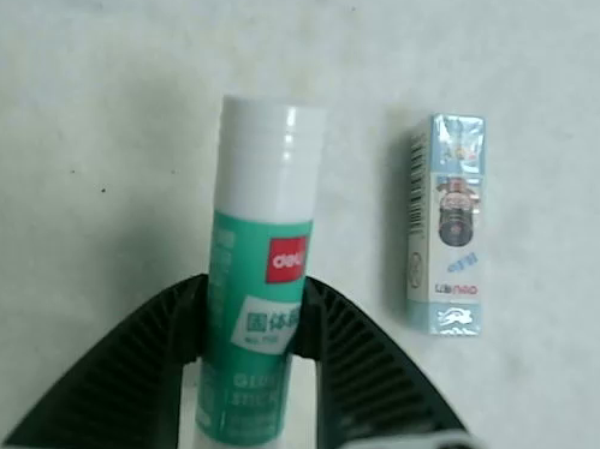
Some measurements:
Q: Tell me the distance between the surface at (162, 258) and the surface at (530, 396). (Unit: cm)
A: It comes to 11.3 cm.
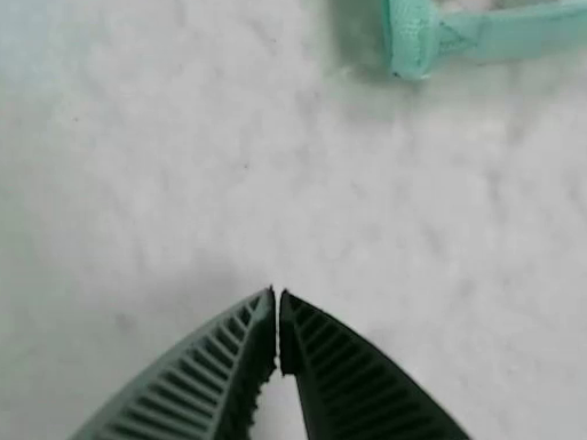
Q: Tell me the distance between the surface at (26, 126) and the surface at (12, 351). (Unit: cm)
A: It comes to 8.6 cm.
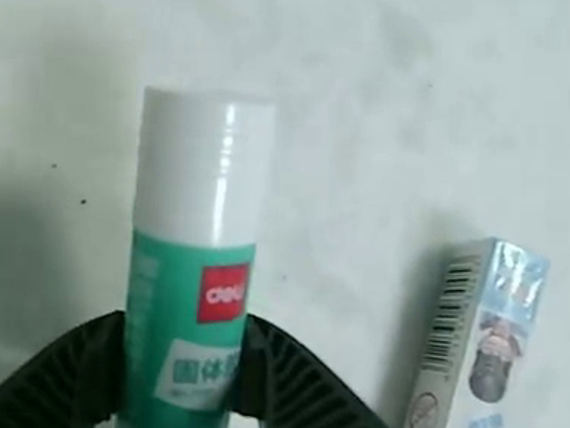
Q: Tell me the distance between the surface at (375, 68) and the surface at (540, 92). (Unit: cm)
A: It comes to 4.8 cm.
